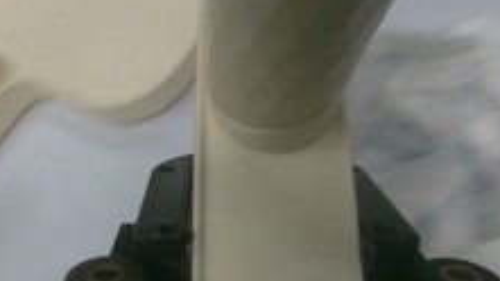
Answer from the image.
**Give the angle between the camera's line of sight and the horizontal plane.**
57 degrees

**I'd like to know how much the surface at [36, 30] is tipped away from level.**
1 degree

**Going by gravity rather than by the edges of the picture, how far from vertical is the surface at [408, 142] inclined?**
90 degrees

